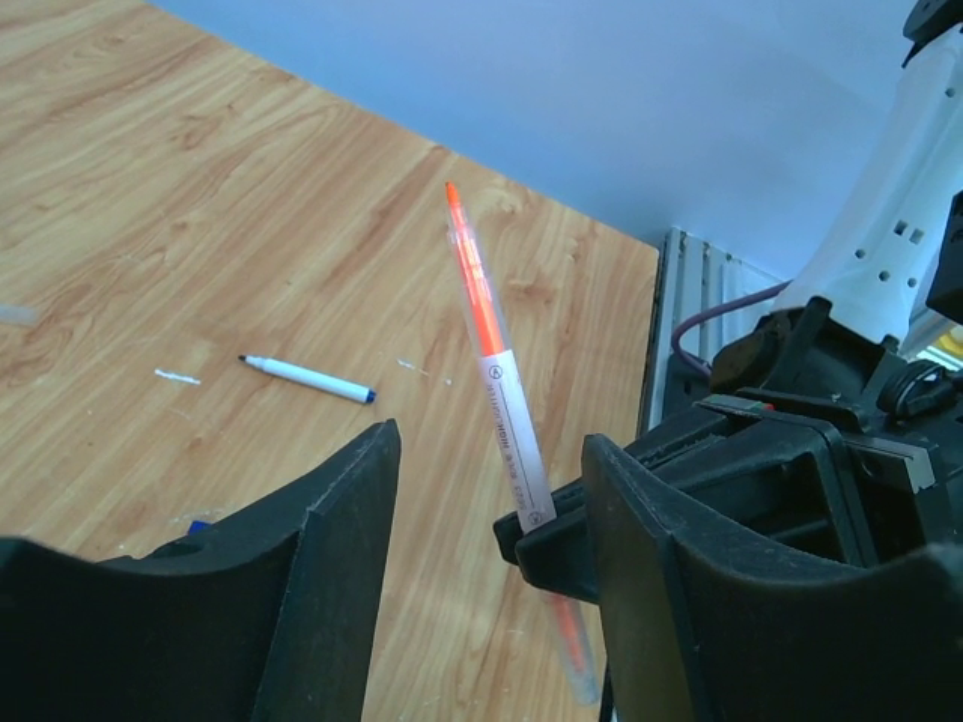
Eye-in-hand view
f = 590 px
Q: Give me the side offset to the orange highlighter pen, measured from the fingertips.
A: right: 0.007 m
